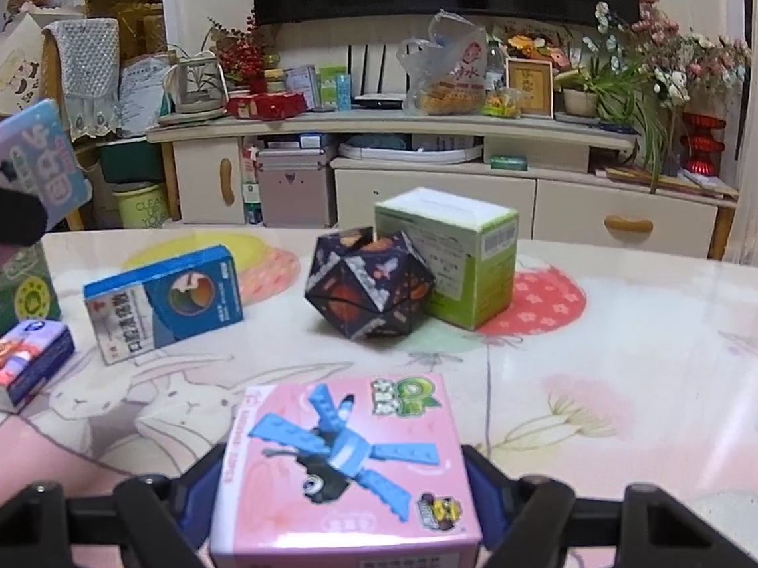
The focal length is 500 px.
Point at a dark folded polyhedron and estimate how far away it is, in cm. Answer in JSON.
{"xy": [367, 285], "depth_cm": 26.8}
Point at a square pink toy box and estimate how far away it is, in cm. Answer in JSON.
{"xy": [350, 458], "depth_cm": 11.4}
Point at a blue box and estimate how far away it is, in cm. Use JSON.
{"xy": [164, 305], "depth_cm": 28.9}
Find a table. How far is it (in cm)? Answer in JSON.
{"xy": [649, 351], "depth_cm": 26.7}
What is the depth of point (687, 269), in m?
0.360
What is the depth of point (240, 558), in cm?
9.3
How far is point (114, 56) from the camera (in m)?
1.381
